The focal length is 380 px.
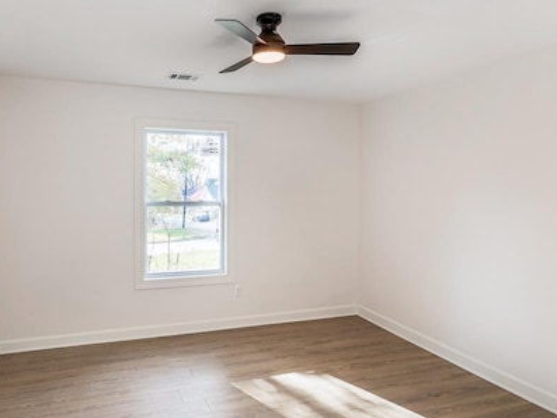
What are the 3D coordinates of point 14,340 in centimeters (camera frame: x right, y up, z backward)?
(-246, -122, -321)

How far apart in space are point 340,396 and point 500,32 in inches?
107

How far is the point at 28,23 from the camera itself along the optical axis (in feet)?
6.77

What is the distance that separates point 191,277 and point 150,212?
809 millimetres

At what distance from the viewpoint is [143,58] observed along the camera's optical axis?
109 inches

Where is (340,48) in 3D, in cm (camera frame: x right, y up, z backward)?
(34, 95, -230)

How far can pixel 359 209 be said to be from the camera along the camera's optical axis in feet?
15.9

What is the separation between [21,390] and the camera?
261cm

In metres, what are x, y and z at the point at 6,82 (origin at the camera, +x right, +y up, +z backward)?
(-2.48, 1.16, -3.06)

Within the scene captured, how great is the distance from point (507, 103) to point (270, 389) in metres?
2.84

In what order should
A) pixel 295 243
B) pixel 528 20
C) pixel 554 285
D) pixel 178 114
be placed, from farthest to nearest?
pixel 295 243 → pixel 178 114 → pixel 554 285 → pixel 528 20

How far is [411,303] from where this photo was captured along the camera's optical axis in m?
4.14

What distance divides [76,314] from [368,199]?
135 inches

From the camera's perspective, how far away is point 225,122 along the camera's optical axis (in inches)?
158

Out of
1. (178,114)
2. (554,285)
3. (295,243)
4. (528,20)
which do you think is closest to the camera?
(528,20)

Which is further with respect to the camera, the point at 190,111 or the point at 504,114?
the point at 190,111

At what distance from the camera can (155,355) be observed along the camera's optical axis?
3368mm

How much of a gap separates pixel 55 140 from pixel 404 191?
3.52m

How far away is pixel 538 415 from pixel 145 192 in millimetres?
3536

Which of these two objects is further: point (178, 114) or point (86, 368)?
point (178, 114)

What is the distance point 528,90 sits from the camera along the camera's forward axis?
3.08 metres

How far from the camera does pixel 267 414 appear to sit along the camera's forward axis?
2.64 metres
